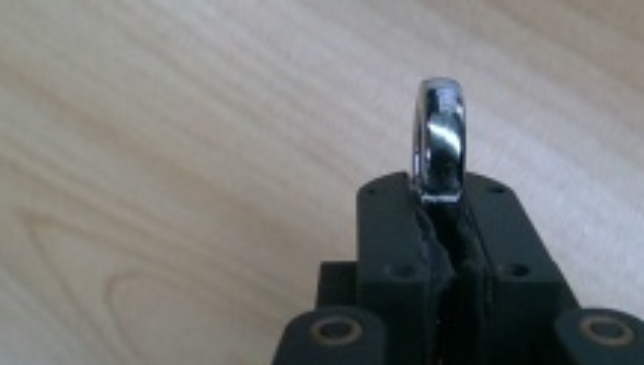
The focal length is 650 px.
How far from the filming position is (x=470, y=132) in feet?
0.564

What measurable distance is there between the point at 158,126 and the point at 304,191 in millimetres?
44

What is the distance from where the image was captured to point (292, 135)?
0.578ft

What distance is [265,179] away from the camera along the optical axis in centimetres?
17.4

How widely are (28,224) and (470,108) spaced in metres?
0.122

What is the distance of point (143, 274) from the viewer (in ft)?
0.561

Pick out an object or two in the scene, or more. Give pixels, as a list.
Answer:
- small shiny silver ring (437, 132)

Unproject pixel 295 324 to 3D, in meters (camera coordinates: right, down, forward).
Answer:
(-0.003, 0.016, 0.073)

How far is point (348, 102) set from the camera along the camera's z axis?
17.7 cm

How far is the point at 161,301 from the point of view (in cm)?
16.9

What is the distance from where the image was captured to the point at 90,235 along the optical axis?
0.175 m

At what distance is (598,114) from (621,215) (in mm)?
28

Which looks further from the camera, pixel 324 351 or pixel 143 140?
pixel 143 140

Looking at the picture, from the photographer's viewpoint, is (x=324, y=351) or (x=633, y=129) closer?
(x=324, y=351)

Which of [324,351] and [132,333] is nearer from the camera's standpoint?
[324,351]

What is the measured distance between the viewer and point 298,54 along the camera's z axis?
18.1 cm

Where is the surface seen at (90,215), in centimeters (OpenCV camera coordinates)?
(-6.1, 0.9, 17.6)
